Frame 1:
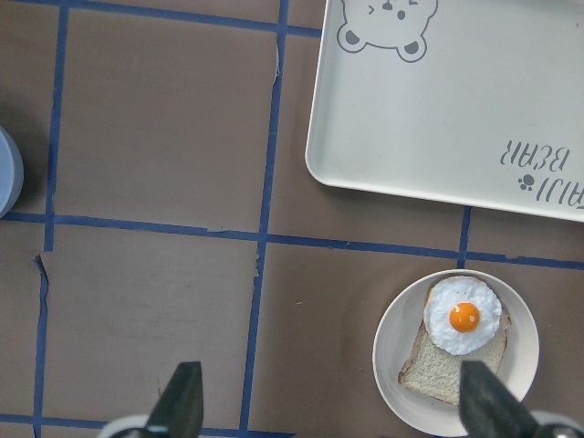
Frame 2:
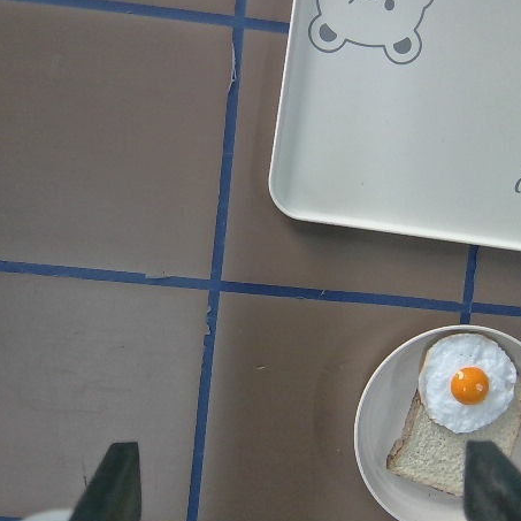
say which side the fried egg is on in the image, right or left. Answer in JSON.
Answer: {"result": "right"}
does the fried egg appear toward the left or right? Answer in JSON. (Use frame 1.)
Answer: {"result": "right"}
